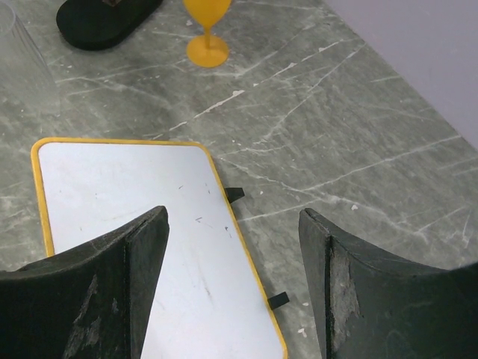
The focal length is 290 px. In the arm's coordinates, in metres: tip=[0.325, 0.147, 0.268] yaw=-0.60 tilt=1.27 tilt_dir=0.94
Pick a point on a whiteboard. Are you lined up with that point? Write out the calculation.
Whiteboard: pixel (211, 313)
Where the gripper would land, going straight down: (224, 260)
Offset right in the image: about -0.012 m
Offset up in the image: about -0.057 m
Image right, in the arm's axes = (cos(yaw), sin(yaw)) = (cos(-0.60), sin(-0.60)) = (0.825, -0.565)
Image up, in the arm's axes = (-sin(yaw), cos(yaw)) = (0.565, 0.825)
Move = offset right * image right + offset up * image up = -0.012 * (0.825, -0.565) + (-0.057) * (0.565, 0.825) = (-0.042, -0.040) m
Target = tip + move = (0.325, 0.147) + (-0.042, -0.040) = (0.283, 0.107) m
Length of the move = sqrt((-0.042)^2 + (-0.040)^2) = 0.058 m
Lined up (within 0.02 m)? 0.058 >= 0.02, so no
